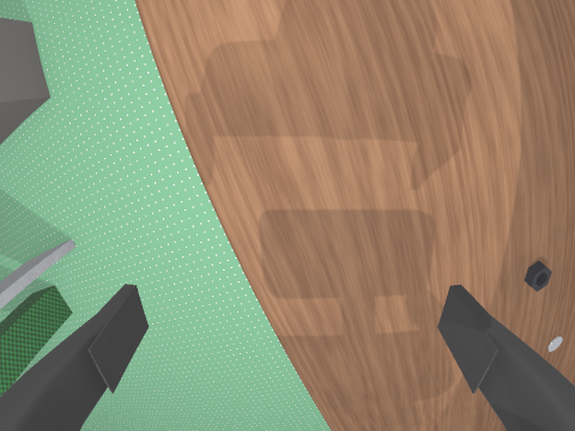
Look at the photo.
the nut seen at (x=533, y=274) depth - 6.7 in.
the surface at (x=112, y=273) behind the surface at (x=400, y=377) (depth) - 33.0 in.
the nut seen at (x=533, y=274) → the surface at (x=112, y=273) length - 49.3 in.
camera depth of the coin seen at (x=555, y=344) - 8.1 in.
